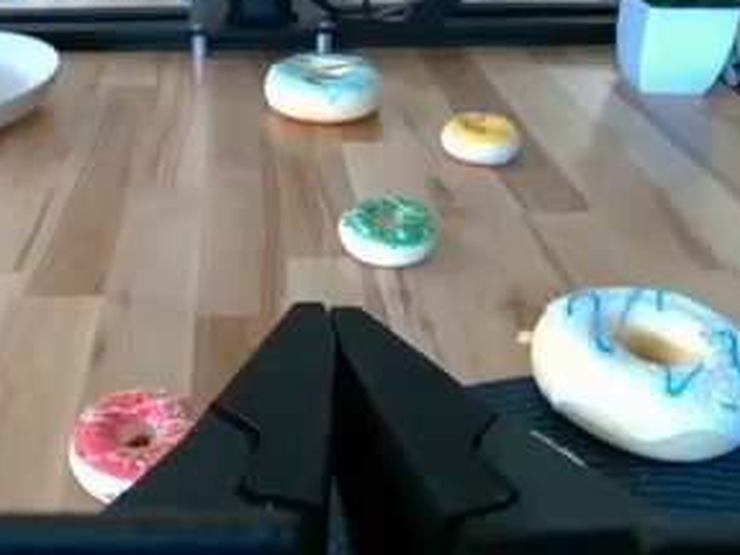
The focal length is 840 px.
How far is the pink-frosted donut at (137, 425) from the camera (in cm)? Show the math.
Real size ≈ 4.5 cm
Edges: (78, 478), (166, 391)
Size in pixels = √((166 - 78)² + (478 - 391)²) = 124 px
Depth = focal length × real size / size in pixels = 840 × 4.5 / 124 = 30.5 cm
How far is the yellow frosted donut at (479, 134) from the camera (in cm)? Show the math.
Real size ≈ 4.6 cm
Edges: (443, 138), (517, 138)
Size in pixels = 517 - 443 = 74 px
Depth = focal length × real size / size in pixels = 840 × 4.6 / 74 = 52.2 cm
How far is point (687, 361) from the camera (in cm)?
30.3
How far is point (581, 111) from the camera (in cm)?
59.7
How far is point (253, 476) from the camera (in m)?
0.063
